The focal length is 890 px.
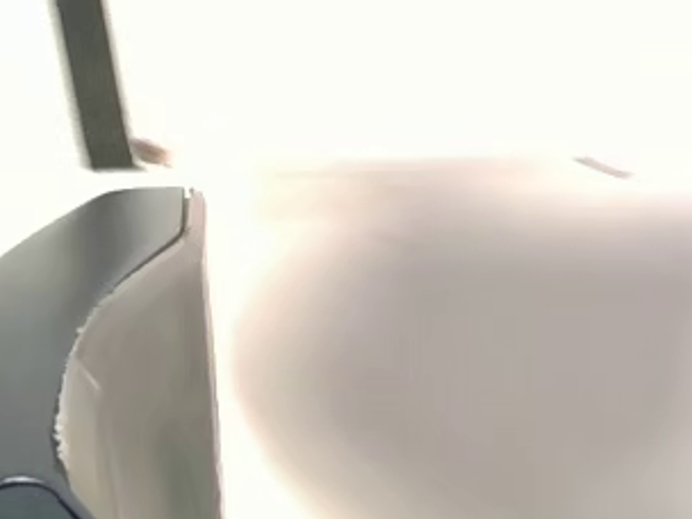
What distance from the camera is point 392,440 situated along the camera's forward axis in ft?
0.892

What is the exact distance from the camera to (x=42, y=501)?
0.223 feet

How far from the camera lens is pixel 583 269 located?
240 mm

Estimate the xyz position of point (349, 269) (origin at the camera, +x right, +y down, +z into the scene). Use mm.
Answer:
(0, 3, 248)

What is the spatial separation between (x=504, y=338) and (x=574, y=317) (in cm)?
1.9

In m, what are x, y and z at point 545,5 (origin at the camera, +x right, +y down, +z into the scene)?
(0.044, -0.057, 0.212)

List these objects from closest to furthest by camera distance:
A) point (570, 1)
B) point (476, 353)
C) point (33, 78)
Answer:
point (570, 1) < point (33, 78) < point (476, 353)

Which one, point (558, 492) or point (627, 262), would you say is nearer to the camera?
point (627, 262)

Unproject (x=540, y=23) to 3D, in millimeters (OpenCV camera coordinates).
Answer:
(43, -54, 214)

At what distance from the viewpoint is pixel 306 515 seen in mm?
290

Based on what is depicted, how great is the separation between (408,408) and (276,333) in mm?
45

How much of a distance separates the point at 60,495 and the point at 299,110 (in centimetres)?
17.1

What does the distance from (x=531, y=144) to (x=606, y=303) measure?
0.048 meters

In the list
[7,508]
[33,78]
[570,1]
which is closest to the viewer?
[7,508]

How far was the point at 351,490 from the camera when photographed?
28.3 cm

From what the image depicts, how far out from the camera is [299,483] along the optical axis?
11.18 inches

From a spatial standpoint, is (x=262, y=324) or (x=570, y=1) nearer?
(x=570, y=1)

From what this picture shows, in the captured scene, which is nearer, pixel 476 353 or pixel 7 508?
pixel 7 508

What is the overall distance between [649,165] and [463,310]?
0.059 m

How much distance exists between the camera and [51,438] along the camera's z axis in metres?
0.074

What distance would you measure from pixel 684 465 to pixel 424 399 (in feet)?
0.237

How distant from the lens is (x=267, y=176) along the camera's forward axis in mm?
239

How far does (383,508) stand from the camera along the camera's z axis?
28.4 centimetres
